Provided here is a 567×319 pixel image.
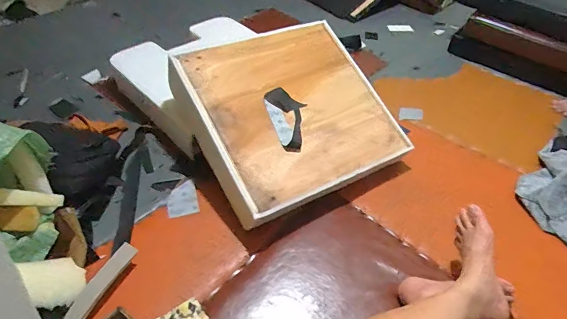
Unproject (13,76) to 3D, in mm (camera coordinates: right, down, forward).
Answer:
(-1023, -313, 1470)

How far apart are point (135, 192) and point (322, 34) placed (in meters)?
0.75

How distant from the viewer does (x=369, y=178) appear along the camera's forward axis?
3.691ft

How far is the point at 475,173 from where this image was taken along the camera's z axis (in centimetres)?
117.6

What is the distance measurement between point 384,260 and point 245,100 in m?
0.56

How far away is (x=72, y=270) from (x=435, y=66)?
4.887 ft

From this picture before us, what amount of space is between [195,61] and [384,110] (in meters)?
0.57

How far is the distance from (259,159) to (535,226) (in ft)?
2.49

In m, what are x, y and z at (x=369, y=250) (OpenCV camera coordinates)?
(0.214, 0.228, 0.966)

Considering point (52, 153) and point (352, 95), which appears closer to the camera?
point (52, 153)

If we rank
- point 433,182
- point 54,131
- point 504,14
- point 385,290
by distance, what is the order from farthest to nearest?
point 504,14, point 433,182, point 54,131, point 385,290

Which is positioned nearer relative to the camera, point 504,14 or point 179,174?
point 179,174

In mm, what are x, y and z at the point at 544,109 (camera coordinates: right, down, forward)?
(966, -185, 1436)

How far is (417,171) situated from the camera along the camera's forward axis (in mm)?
1166

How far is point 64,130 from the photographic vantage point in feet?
3.34

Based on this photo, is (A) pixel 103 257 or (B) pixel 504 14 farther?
(B) pixel 504 14

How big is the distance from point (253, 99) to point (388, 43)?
38.36 inches

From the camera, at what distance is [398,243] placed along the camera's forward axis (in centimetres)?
99.0

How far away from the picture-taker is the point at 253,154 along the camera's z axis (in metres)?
0.99

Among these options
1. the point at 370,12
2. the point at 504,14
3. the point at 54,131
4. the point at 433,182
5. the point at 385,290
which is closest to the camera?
the point at 385,290

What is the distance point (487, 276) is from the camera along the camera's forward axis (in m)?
0.78

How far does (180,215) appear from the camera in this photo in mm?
1017

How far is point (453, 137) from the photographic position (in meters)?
1.30
